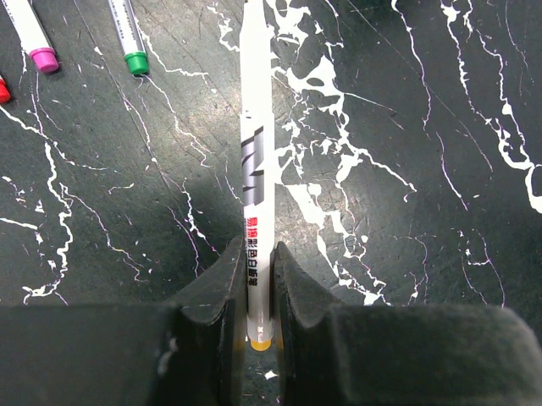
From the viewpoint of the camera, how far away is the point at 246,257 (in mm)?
119

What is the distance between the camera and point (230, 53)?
0.570 ft

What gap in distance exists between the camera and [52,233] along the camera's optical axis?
16.7 cm

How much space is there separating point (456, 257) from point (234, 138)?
0.158 metres

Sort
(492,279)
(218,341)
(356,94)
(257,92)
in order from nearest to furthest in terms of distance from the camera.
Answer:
1. (218,341)
2. (257,92)
3. (356,94)
4. (492,279)

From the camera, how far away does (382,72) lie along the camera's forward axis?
189 millimetres

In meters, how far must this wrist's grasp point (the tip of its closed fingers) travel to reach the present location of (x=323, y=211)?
0.057

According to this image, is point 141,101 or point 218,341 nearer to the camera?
point 218,341

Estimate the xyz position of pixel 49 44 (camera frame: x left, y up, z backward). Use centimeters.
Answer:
(10.1, 7.5, -15.4)

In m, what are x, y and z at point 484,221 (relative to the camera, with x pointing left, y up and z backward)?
(-0.141, -0.010, -0.211)

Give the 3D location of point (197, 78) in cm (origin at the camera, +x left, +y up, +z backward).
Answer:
(3.5, 6.6, -17.2)

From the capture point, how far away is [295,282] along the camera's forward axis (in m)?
0.095

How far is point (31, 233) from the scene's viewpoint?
0.165 metres

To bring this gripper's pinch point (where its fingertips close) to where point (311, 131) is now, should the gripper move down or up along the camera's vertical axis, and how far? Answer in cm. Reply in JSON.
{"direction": "up", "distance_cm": 6.0}

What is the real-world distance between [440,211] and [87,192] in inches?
7.99

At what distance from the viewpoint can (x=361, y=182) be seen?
194 millimetres

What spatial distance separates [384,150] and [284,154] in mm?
61

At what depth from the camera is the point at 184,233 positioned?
0.179 meters

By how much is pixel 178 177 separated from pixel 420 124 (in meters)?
0.144

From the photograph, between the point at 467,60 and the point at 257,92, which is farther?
the point at 467,60

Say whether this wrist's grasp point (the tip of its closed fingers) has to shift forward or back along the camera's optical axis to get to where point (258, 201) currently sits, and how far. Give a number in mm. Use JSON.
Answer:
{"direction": "back", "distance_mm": 46}

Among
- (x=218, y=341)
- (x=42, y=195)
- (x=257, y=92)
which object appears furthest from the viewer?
(x=42, y=195)

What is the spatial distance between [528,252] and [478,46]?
138 millimetres

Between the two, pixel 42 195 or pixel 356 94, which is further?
pixel 356 94

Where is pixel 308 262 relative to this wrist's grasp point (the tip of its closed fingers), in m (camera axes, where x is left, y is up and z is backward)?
(-0.027, -0.014, -0.044)

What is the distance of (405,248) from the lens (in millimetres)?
203

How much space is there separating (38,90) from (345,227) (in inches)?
6.91
